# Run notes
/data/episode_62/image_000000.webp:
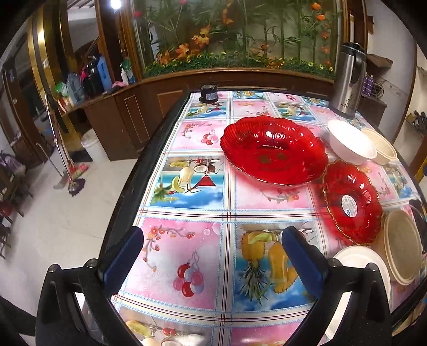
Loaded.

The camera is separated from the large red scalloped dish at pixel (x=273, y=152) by 328mm.
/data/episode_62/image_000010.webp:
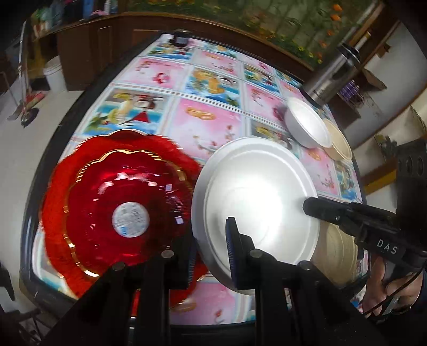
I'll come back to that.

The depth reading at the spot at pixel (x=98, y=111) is 220mm.
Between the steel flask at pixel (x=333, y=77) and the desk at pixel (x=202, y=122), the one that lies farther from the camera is the steel flask.
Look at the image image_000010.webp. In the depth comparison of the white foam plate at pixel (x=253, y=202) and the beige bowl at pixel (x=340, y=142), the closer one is the white foam plate.
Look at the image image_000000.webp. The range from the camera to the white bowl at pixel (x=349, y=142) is 320mm.
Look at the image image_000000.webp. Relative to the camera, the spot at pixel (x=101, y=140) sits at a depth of 1378mm.
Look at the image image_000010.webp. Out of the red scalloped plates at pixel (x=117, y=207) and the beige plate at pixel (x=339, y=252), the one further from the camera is the beige plate.
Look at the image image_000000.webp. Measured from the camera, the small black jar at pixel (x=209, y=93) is 501mm away.
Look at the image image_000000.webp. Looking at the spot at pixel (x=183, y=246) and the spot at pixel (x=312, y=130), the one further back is the spot at pixel (x=312, y=130).
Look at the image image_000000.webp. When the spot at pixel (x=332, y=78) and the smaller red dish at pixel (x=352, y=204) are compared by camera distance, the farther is the spot at pixel (x=332, y=78).
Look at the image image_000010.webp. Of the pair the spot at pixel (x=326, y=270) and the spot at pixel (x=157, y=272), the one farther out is the spot at pixel (x=326, y=270).
